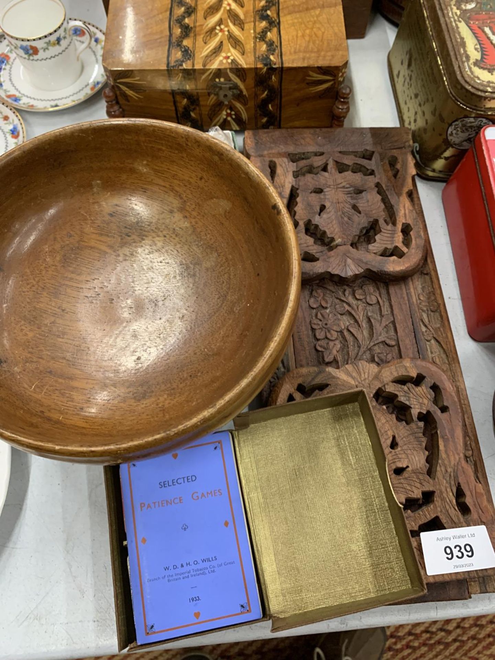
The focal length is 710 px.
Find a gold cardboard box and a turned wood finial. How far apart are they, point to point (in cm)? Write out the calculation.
Gold cardboard box: pixel (307, 514), depth ≈ 44.5 cm
Turned wood finial: pixel (340, 107), depth ≈ 54.2 cm
Difference across the image ≈ 28.8 cm
Depth difference = 54.2 - 44.5 = 9.7 cm
Distance = sqrt(difference across the image^2 + depth difference^2) = sqrt(28.8^2 + 9.7^2) = 30.4 cm
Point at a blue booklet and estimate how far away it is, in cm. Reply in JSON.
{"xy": [187, 542], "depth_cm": 44.1}
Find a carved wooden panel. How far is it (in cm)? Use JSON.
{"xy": [345, 200], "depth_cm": 52.4}
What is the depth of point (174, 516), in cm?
44.5
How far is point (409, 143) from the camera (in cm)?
54.4
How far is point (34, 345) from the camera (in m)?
0.436
